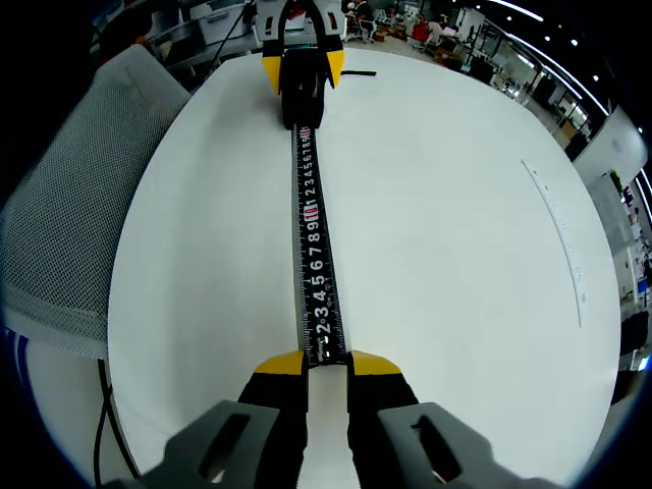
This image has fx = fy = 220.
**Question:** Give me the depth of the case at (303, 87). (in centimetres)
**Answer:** 16.0

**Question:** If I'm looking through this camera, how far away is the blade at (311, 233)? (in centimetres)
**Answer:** 14.8

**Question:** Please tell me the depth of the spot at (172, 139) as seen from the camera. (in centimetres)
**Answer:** 20.5

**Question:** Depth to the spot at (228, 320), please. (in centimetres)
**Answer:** 13.0

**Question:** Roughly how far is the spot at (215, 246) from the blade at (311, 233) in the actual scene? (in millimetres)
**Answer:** 75

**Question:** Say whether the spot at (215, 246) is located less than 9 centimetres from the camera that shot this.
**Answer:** No

